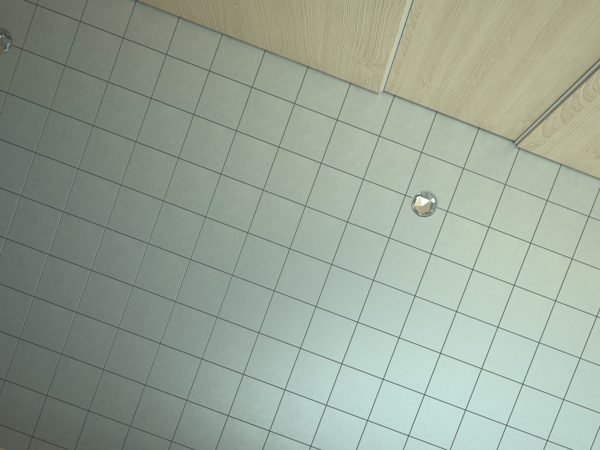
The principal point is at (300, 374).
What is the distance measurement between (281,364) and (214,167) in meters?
1.49

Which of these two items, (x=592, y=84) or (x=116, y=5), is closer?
(x=592, y=84)

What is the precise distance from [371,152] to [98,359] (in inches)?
97.3

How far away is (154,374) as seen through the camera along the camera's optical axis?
3.63m

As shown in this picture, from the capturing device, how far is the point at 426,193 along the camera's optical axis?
3.57 meters

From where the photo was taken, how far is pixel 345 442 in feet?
12.0

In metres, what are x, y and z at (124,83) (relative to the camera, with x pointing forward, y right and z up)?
(3.53, -1.24, 2.06)

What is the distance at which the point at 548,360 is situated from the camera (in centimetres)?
363

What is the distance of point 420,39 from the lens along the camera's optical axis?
288 cm

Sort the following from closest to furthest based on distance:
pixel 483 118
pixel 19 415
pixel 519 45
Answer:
1. pixel 519 45
2. pixel 483 118
3. pixel 19 415

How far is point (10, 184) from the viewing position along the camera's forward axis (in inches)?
140

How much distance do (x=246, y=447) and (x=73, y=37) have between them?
316cm

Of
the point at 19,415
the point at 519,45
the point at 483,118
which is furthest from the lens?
the point at 19,415

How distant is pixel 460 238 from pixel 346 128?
1132mm

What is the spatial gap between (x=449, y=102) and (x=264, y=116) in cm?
128

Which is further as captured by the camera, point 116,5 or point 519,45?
point 116,5

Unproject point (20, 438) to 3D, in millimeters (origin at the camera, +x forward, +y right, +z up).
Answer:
(3648, -2050, -473)

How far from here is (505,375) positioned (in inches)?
143

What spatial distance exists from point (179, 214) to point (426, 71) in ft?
6.19

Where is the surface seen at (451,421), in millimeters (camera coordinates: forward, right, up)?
(3651, 1111, -349)

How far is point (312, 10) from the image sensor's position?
293cm

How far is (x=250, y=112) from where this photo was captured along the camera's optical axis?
140 inches
